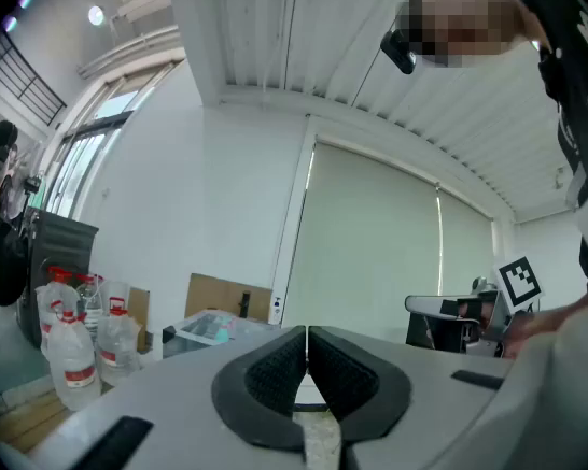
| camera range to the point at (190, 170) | 1.28 m |
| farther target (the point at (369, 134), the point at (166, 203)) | the point at (369, 134) |
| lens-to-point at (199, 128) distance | 1.38 m |
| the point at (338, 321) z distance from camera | 1.29 m |
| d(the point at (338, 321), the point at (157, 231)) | 1.73 m |
